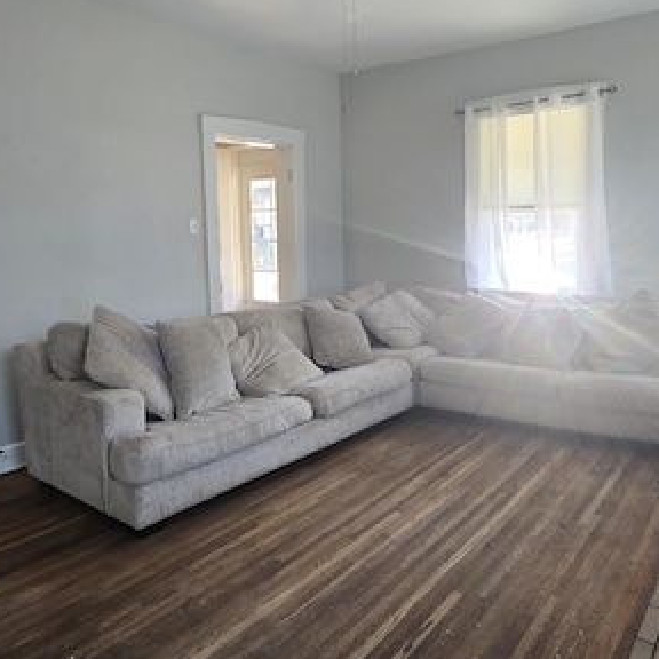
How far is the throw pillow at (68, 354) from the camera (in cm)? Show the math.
Opposite edges: (66, 321), (66, 380)
Actual span ≈ 30.0 cm
Span in pixels = 380 - 321 = 59 px
Focal length ≈ 590 px
Depth = focal length · actual span / span in pixels = 590 · 30.0 / 59 = 300.0 cm
